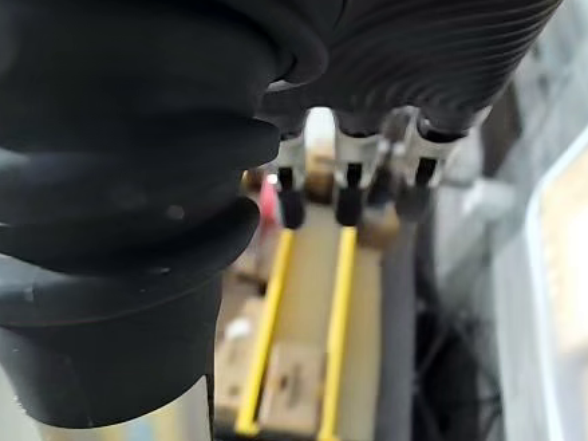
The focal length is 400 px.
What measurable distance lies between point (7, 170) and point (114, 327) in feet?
0.09

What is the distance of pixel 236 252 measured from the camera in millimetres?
69

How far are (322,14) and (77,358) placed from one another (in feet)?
0.22

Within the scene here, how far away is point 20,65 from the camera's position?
45 mm

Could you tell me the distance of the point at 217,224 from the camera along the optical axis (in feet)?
0.22

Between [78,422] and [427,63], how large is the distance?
3.64 inches

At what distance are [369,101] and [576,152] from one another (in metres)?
0.37

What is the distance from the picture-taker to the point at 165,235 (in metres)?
0.06

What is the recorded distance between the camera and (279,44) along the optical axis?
0.207 feet

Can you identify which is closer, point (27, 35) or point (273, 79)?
point (27, 35)

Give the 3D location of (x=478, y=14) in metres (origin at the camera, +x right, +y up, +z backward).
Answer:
(0.030, 0.033, -0.069)

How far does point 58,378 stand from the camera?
0.214 ft

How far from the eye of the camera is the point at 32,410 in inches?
2.70

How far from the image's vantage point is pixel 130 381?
2.77 inches

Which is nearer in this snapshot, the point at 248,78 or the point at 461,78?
the point at 248,78

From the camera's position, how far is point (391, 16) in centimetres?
7.0

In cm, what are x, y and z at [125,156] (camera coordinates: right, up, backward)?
(-2.1, 0.8, -5.1)

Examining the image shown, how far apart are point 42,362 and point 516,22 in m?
0.10

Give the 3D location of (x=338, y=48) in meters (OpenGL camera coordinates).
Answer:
(0.008, 0.030, -0.075)

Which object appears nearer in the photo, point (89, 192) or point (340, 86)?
point (89, 192)

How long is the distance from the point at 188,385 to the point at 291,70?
0.204 feet
